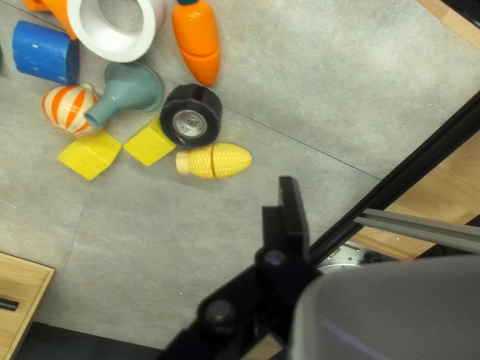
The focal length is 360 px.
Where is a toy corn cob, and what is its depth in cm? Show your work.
Pixel: (216, 161)
Endpoints: (175, 160), (251, 160)
Span in the image = 251 - 175 = 76 px
True span: about 8.0 cm
Distance from the camera = focal length * true span / span in the image = 360 * 8.0 / 76 = 37.9 cm
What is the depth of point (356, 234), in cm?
47.9
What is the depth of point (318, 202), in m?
0.45
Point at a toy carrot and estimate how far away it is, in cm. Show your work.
Pixel: (196, 42)
Endpoints: (178, 47), (219, 38)
Span in the image = sqrt((219 - 178)^2 + (47 - 38)^2) = 42 px
True span: about 3.4 cm
Distance from the camera = focal length * true span / span in the image = 360 * 3.4 / 42 = 29.1 cm
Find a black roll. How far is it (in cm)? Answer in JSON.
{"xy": [190, 116], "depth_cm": 33.2}
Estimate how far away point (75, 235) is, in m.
0.52
